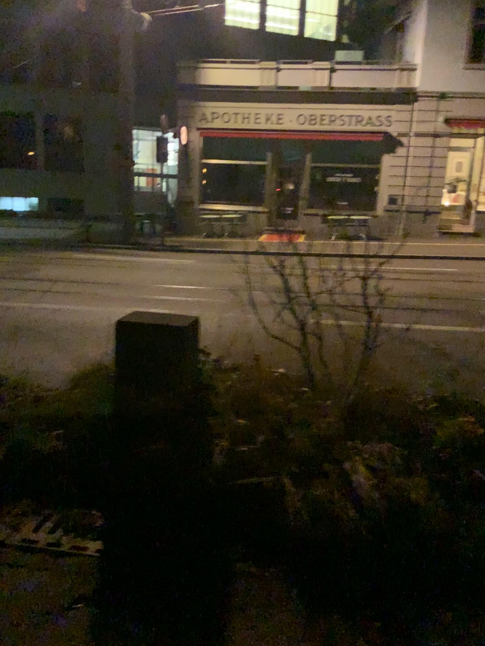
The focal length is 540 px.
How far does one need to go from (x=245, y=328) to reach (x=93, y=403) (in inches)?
37.4

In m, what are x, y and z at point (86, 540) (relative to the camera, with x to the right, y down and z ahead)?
(-0.66, 0.95, 2.27)

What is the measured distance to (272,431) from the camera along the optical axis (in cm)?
278

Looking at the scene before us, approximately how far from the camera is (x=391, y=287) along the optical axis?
315 centimetres

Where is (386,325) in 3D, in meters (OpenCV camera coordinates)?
(0.80, 0.05, 2.97)

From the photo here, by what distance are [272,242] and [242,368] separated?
862mm

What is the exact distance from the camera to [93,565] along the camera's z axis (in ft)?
6.97

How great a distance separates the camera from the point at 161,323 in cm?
295

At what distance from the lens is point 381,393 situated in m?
2.98

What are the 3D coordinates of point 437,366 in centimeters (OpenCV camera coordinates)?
(109, 28, 297)

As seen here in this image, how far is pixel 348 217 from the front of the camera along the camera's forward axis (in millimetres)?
3000

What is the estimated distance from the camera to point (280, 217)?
3053mm

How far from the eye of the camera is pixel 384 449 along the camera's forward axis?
257 cm

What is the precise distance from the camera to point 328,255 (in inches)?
105

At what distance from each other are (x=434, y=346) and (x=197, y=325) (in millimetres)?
1333
